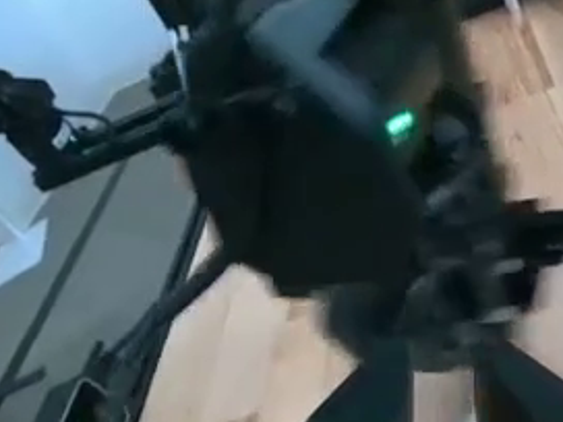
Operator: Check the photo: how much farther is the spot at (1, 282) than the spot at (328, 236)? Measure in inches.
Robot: Depth difference is 111.1 inches.
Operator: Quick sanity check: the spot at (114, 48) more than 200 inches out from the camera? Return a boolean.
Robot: false
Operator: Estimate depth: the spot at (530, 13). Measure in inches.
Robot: The depth is 24.0 inches.
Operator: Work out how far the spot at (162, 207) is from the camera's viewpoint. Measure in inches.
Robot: Somewhere near 109.6 inches.
